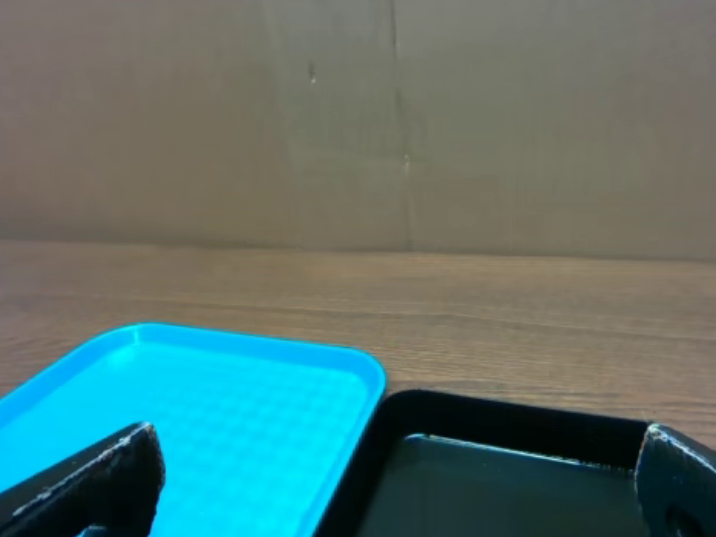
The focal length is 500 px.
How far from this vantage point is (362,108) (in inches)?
23.20

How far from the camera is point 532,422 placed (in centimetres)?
30.4

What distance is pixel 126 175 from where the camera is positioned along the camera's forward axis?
745mm

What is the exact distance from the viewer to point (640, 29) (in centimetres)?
46.6

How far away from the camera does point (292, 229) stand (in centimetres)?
69.7

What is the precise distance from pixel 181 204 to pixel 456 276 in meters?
0.414

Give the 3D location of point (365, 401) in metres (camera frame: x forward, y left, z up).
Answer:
(0.386, -0.007, -0.103)

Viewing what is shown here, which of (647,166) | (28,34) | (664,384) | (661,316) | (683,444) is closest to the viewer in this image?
(683,444)

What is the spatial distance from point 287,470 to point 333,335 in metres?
0.170

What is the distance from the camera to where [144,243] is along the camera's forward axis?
0.795 metres

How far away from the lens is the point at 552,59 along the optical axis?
503mm

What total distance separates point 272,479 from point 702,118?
1.724ft

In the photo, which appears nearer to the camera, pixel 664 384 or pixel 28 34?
pixel 664 384

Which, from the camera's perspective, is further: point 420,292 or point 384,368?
point 420,292

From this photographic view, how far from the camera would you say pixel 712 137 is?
48.5cm

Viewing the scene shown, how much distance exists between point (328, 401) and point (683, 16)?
484 millimetres

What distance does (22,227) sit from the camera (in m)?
0.870

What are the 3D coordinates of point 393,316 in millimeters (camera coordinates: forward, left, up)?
(507, -37, -49)

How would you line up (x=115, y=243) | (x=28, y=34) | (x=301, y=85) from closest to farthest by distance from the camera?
(x=301, y=85)
(x=28, y=34)
(x=115, y=243)

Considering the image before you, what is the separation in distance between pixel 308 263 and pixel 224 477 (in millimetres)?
351

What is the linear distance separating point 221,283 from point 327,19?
1.088 ft

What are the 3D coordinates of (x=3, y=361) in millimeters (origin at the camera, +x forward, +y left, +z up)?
(513, 346, -91)

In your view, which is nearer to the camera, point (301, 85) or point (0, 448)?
point (0, 448)
